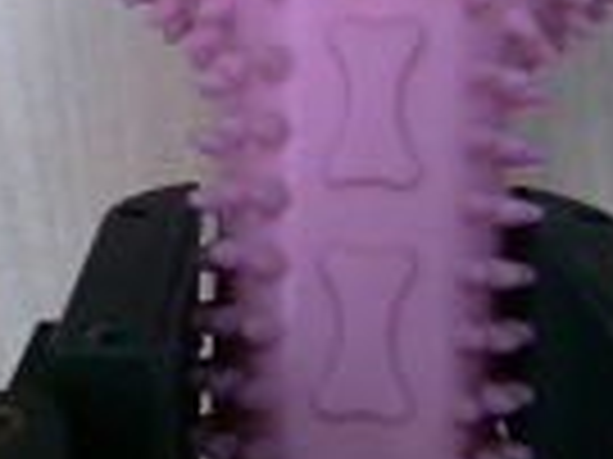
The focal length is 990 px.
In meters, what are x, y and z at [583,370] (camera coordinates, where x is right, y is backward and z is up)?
(0.022, -0.079, -0.011)

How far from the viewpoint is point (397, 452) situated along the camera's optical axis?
0.08 metres

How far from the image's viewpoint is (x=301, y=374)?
0.08 metres

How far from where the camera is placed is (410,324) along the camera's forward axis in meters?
0.08

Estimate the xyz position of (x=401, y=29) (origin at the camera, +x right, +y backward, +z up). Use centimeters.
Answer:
(0.8, -8.1, 1.6)

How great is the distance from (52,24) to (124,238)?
52mm

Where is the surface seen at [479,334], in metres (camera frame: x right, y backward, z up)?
(0.014, -0.081, -0.008)

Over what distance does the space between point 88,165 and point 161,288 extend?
2.09 inches

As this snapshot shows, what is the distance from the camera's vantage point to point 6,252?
0.13 m

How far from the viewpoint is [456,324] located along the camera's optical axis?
0.265 ft

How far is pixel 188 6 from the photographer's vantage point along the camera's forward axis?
8.6cm

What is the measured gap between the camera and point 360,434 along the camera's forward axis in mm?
79

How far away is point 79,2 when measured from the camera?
0.13 meters

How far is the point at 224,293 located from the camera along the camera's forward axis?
0.276 feet
